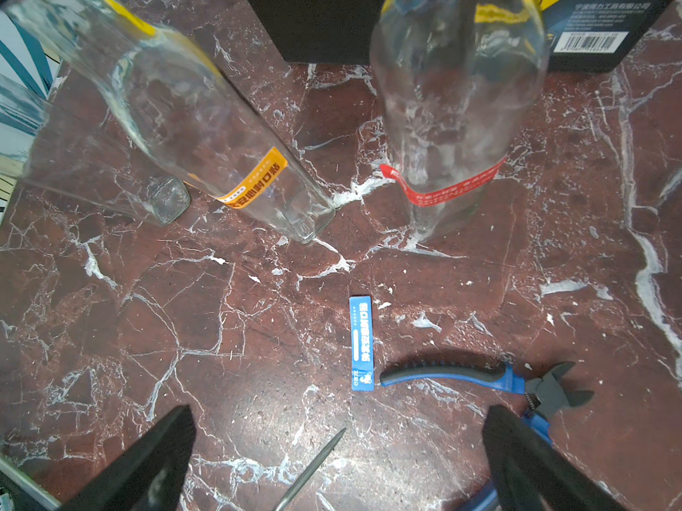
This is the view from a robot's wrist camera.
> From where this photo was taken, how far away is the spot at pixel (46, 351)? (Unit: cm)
39.0 centimetres from the camera.
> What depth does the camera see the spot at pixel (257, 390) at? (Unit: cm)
30.4 centimetres from the camera.
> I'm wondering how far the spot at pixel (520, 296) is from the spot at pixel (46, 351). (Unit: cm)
~56.9 centimetres
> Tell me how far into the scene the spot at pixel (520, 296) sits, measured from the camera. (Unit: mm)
Close to 256 millimetres.
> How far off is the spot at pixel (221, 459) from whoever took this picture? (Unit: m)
I'd say 0.302 metres.
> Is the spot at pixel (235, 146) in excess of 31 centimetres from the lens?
no
